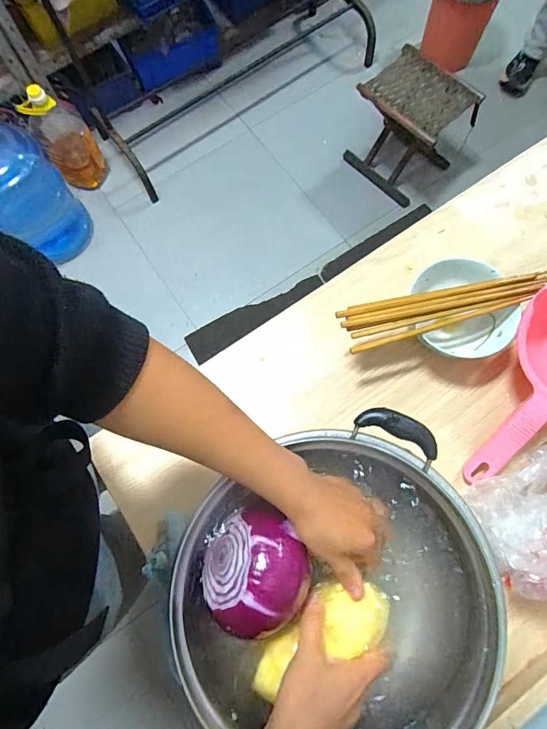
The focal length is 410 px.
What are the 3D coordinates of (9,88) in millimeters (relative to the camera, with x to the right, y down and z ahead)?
(-813, -848, 1255)

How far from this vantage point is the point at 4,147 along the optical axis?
1.094 metres

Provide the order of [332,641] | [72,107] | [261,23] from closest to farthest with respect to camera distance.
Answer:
[332,641] < [72,107] < [261,23]

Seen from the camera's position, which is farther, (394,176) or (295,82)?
(295,82)

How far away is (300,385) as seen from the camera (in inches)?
20.55

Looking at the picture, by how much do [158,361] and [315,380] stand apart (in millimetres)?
288

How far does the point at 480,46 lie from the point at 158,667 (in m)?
2.375

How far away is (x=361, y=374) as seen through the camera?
1.726 feet

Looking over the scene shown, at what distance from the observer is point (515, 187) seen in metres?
0.575

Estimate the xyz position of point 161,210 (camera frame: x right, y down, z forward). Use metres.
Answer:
(-0.418, -0.575, 1.519)

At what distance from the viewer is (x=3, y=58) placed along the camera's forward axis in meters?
1.171

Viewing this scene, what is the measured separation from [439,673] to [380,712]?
0.062 meters

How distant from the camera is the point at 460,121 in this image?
1259 millimetres

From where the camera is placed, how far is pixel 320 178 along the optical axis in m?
1.500

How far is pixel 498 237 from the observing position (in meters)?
0.559

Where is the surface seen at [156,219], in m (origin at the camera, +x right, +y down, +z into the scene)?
(-0.437, -0.542, 1.520)

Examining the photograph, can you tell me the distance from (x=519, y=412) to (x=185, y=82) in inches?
66.23

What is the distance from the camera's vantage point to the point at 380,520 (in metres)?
0.392

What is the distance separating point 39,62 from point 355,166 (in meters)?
1.079

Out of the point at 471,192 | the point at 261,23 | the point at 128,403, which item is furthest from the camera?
the point at 261,23

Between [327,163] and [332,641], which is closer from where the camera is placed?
[332,641]

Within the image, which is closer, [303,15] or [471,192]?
[471,192]

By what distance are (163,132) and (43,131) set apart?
399mm
